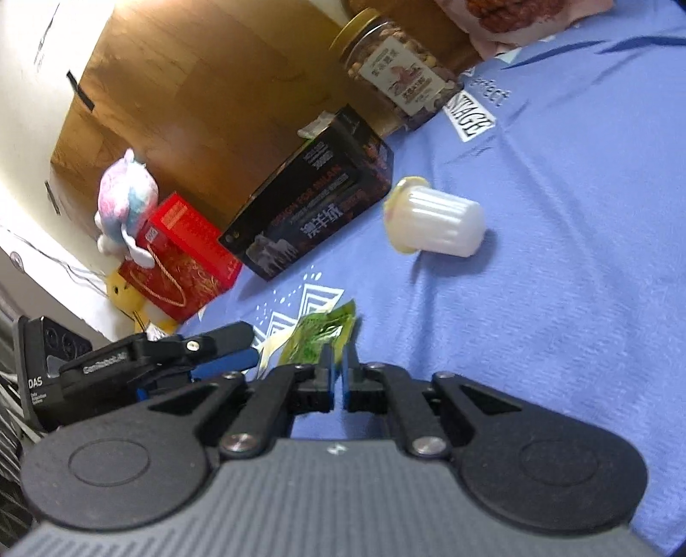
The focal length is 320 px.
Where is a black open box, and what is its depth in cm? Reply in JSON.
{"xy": [317, 210], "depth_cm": 32.0}
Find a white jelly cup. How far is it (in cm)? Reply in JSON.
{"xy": [437, 223], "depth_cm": 15.7}
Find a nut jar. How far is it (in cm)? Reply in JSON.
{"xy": [395, 69], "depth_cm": 31.6}
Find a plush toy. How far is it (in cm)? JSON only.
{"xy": [124, 202], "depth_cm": 45.4}
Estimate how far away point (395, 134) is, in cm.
40.8
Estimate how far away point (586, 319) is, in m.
0.09
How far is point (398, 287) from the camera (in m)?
0.19
